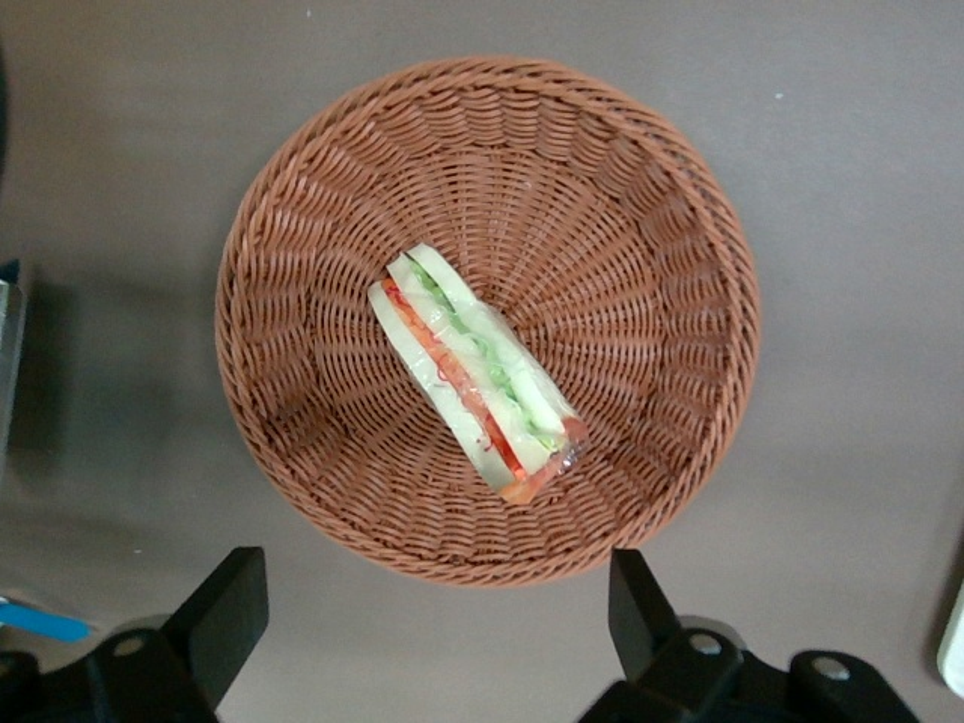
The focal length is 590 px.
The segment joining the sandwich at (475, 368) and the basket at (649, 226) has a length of 134 millimetres.
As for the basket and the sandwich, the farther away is the basket.
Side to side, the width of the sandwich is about 53 millimetres.
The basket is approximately 289 millimetres in width.
